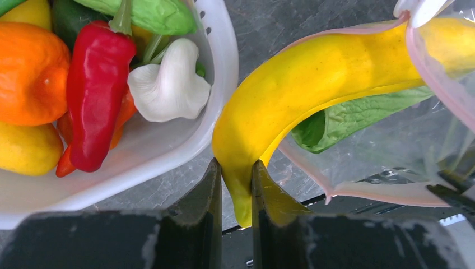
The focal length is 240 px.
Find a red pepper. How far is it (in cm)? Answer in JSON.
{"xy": [104, 46], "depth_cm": 19.8}
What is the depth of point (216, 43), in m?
0.177
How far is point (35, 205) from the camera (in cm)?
21.6
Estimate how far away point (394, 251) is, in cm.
3.1
